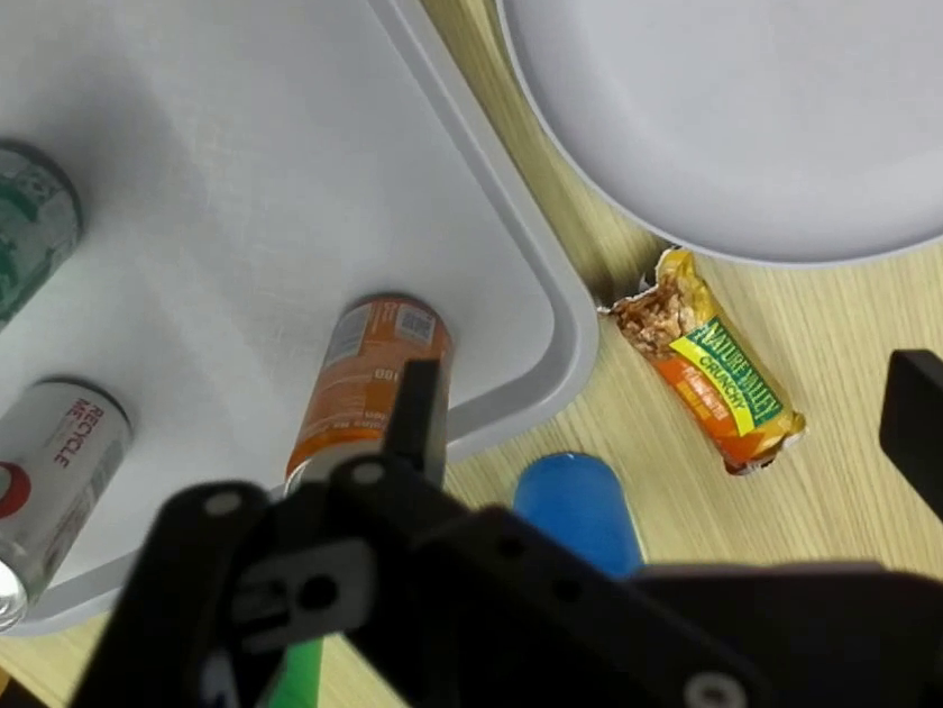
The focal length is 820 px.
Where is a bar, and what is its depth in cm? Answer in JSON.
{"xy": [716, 378], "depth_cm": 37.1}
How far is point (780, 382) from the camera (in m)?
0.408
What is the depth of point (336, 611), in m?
0.105
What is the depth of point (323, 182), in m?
0.348
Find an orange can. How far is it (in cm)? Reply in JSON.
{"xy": [371, 378], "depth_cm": 31.9}
